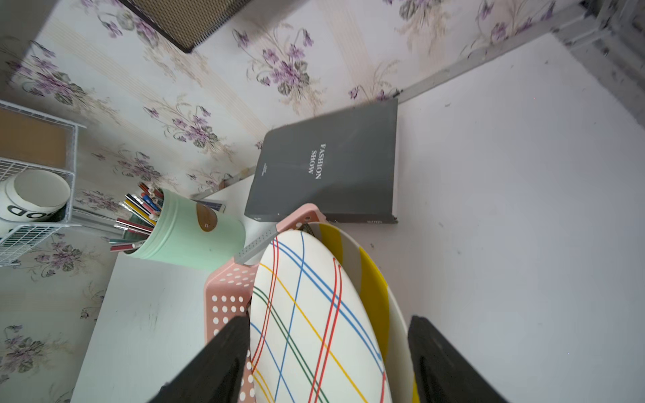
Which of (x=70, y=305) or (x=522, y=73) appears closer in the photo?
(x=522, y=73)

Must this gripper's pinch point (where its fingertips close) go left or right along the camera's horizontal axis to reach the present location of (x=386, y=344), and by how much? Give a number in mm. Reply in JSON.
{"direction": "right", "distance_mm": 48}

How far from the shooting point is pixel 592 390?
0.605 ft

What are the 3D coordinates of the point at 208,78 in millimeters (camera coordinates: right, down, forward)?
(-199, -196, 387)

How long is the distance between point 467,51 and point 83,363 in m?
1.08

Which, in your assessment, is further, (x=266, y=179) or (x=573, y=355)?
(x=266, y=179)

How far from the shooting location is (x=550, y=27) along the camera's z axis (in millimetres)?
324

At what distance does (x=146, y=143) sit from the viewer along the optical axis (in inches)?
19.34

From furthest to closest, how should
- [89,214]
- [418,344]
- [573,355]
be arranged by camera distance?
[89,214]
[573,355]
[418,344]

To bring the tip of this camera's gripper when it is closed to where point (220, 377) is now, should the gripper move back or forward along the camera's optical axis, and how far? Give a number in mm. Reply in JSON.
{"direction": "back", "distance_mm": 25}

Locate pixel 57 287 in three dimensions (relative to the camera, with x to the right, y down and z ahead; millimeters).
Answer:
(-723, 220, 612)

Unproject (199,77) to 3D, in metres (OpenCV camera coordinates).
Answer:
(-0.213, -0.195, 0.385)

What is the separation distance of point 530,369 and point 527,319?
0.04 metres

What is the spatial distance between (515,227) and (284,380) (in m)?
0.30

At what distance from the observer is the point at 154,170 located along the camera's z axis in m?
0.56

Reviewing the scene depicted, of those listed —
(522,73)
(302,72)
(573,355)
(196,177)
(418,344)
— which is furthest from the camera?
(196,177)

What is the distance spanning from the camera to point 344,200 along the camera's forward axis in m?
0.32

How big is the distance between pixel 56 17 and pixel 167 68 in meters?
0.12

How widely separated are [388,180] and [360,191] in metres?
0.04

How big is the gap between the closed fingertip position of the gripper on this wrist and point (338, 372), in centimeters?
12.0

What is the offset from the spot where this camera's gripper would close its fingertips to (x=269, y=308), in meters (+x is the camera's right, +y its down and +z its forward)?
(-0.069, 0.076, 0.188)

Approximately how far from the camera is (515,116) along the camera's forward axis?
289 mm

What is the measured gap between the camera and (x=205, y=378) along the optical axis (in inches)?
2.61

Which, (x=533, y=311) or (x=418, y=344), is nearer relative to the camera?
(x=418, y=344)

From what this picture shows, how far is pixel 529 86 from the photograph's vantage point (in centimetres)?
29.5

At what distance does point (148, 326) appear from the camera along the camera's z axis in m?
0.50

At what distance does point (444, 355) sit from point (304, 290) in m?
0.18
